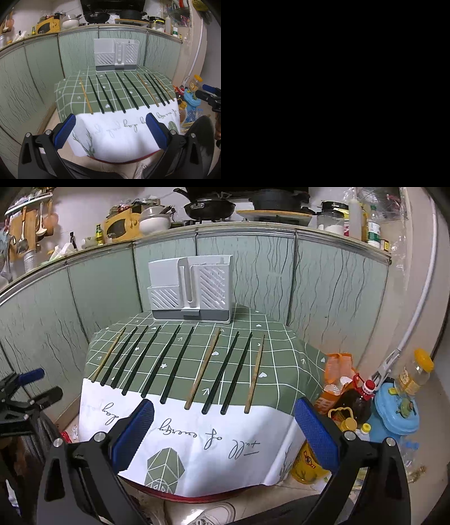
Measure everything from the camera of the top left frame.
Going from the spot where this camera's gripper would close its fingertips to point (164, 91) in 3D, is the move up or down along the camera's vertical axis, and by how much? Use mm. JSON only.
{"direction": "up", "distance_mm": 33}

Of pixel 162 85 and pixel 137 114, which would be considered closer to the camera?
pixel 137 114

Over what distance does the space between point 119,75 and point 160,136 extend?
1.262 feet

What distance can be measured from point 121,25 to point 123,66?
46.3 cm

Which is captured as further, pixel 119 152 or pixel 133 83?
pixel 133 83

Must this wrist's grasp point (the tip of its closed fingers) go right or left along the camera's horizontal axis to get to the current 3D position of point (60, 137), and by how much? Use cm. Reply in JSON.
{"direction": "left", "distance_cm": 5.0}

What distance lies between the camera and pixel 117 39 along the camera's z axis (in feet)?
1.41

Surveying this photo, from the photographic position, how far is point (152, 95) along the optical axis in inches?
11.91

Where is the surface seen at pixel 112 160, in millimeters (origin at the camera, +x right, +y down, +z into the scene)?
(5, 166, 152)

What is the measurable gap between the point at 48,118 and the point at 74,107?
66.8 centimetres

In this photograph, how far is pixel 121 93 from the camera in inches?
12.20

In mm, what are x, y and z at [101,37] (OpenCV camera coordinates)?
(-83, -497, 660)

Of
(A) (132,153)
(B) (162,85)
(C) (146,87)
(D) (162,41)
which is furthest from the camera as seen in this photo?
(D) (162,41)

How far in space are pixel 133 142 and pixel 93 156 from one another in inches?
5.53

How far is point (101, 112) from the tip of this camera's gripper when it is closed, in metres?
0.12

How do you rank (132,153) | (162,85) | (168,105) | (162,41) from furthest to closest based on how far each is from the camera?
(162,41) > (162,85) > (168,105) > (132,153)

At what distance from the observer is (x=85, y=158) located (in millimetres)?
448

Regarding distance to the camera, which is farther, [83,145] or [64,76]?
[64,76]

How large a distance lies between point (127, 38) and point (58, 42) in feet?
2.33

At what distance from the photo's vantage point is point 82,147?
0.770ft

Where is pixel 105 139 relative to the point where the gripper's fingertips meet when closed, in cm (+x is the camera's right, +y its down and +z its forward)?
(-1.1, 7.8, 4.7)

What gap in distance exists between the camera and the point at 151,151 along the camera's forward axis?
141 millimetres

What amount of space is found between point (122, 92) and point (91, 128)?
0.578 feet

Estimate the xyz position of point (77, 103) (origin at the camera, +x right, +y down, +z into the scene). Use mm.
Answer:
(-108, 41, 263)

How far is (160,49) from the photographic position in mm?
659

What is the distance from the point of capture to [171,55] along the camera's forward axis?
0.67m

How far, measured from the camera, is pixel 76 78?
401 millimetres
